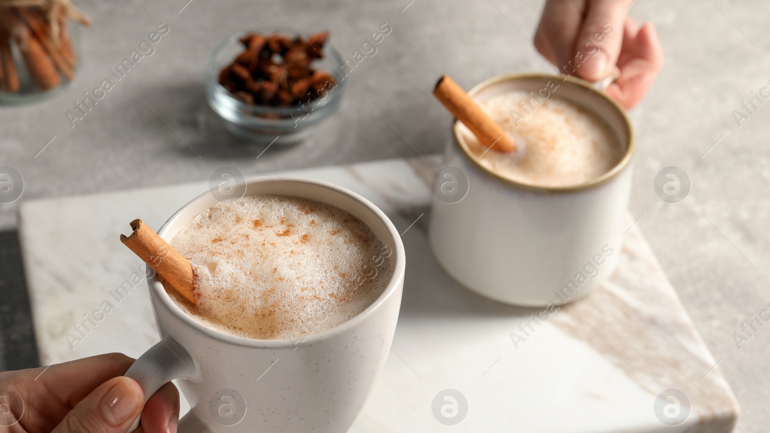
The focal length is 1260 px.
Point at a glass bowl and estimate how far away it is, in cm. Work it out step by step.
Pixel: (266, 114)
Endpoints: (208, 93), (337, 105)
Size in the image = √((337 - 208)² + (105 - 93)²) = 130 px
Actual size ≈ 7.0 cm
Distance from the camera = focal length × actual size / size in the image = 1260 × 7.0 / 130 = 67.8 cm
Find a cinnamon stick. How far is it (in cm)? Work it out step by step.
Pixel: (161, 258)
Endpoints: (129, 223), (196, 303)
Size in the image = √((196 - 129)² + (303 - 223)²) = 104 px
Actual size ≈ 3.6 cm
Distance from the camera = focal length × actual size / size in the image = 1260 × 3.6 / 104 = 43.6 cm
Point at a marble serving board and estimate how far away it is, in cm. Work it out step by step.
Pixel: (431, 355)
Endpoints: (36, 328), (735, 403)
Size in the image = √((735 - 36)² + (403 - 328)²) = 703 px
Actual size ≈ 30.9 cm
Distance from the camera = focal length × actual size / size in the image = 1260 × 30.9 / 703 = 55.4 cm
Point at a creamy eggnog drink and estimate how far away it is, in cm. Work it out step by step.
Pixel: (279, 267)
Endpoints: (168, 288), (390, 267)
Size in the image = √((390 - 168)² + (288 - 267)²) = 223 px
Actual size ≈ 8.0 cm
Distance from the camera = focal length × actual size / size in the image = 1260 × 8.0 / 223 = 45.2 cm
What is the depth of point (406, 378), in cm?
54.8
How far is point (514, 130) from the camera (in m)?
0.562
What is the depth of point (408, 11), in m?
0.785
